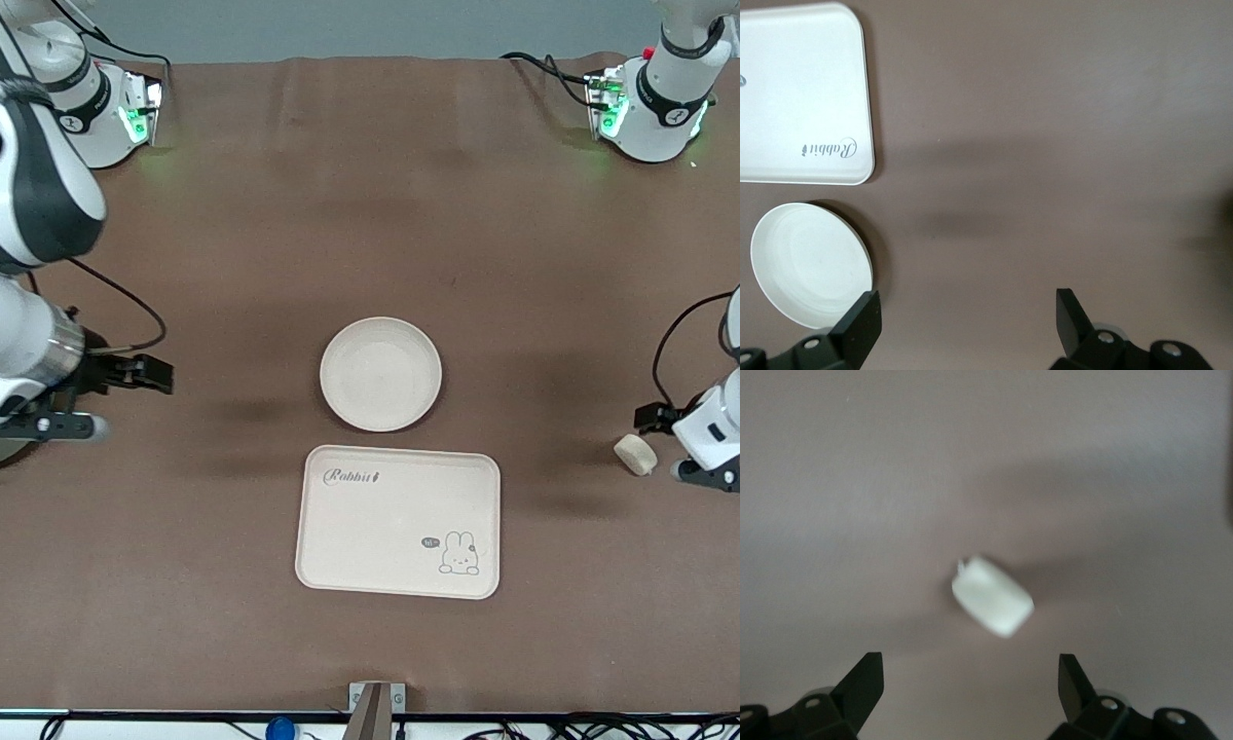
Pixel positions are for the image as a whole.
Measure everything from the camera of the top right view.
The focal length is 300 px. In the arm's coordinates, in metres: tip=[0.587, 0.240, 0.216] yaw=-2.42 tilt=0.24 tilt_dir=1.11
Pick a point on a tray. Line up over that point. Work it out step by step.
Tray: at (802, 92)
Going straight down, the gripper lands at: (1015, 199)
Offset right in the image ≈ -0.278 m
Offset up in the image ≈ 0.135 m
Image right, in the arm's axes = (cos(yaw), sin(yaw)) = (cos(-2.42), sin(-2.42)) = (-0.751, -0.661)
Image up, in the arm's axes = (-sin(yaw), cos(yaw)) = (0.661, -0.751)
Move = offset right * image right + offset up * image up = -0.278 * (-0.751, -0.661) + 0.135 * (0.661, -0.751) = (0.298, 0.082) m
New position = tip + move = (0.587, 0.240) + (0.298, 0.082) = (0.885, 0.322) m
Distance to move = sqrt(0.298^2 + 0.082^2) = 0.309 m
Lined up already (within 0.02 m)? 0.309 >= 0.02, so no
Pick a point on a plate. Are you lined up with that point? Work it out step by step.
Plate: at (810, 263)
Going straight down, the gripper lands at: (1015, 199)
Offset right in the image ≈ -0.311 m
Offset up in the image ≈ -0.111 m
Image right, in the arm's axes = (cos(yaw), sin(yaw)) = (cos(-2.42), sin(-2.42)) = (-0.751, -0.661)
Image up, in the arm's axes = (-sin(yaw), cos(yaw)) = (0.661, -0.751)
Move = offset right * image right + offset up * image up = -0.311 * (-0.751, -0.661) + (-0.111) * (0.661, -0.751) = (0.160, 0.289) m
New position = tip + move = (0.587, 0.240) + (0.160, 0.289) = (0.747, 0.529) m
Distance to move = sqrt(0.160^2 + 0.289^2) = 0.330 m
Lined up (within 0.02 m)? 0.330 >= 0.02, so no
